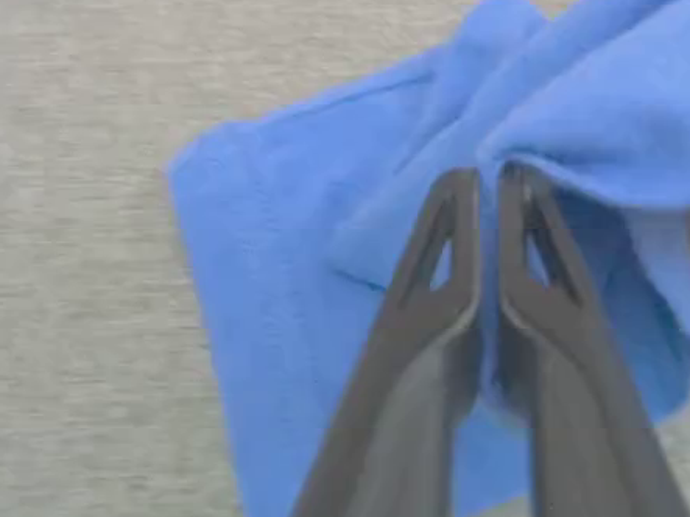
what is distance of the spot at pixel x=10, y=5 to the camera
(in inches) 9.3 inches.
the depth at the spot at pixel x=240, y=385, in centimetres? 17.3 centimetres.
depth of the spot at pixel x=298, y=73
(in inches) 8.1 inches.
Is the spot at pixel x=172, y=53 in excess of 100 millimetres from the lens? Yes.
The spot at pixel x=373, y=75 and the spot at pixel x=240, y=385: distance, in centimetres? 8.4 centimetres.
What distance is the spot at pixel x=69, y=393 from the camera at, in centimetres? 18.3 centimetres.
